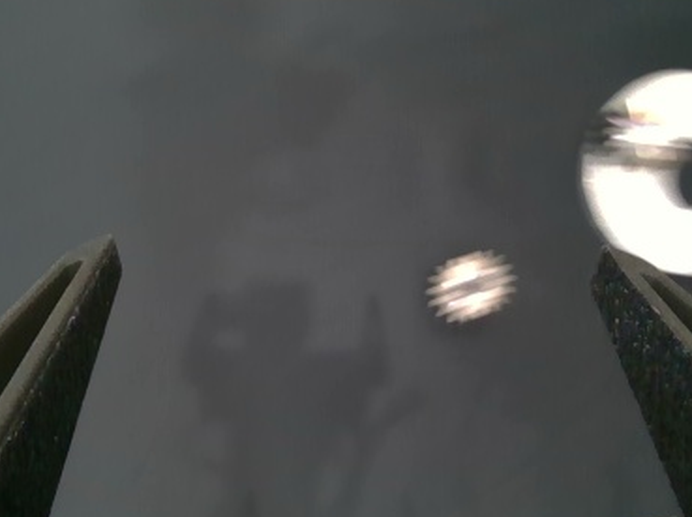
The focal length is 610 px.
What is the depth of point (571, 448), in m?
0.427
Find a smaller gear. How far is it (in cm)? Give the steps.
Pixel: (469, 291)
Edge pixels: (431, 300), (511, 273)
Size in the image = √((511 - 431)² + (300 - 273)²) = 84 px
True size ≈ 5.9 cm
Depth = focal length × true size / size in the image = 610 × 5.9 / 84 = 42.8 cm
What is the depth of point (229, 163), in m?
0.413
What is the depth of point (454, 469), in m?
0.424
